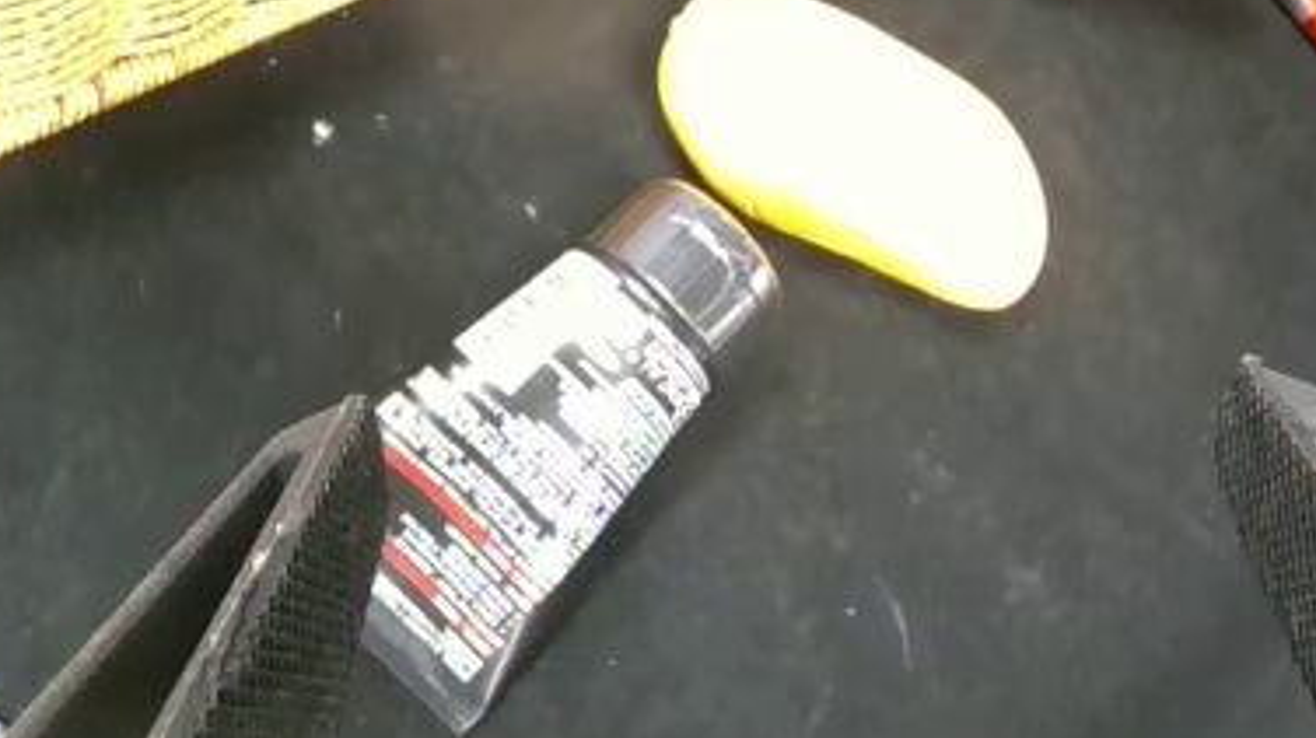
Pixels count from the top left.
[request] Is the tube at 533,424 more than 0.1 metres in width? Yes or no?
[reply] No.
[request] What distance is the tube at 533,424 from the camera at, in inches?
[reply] 10.1 inches.
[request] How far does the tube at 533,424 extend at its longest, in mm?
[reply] 131 millimetres.
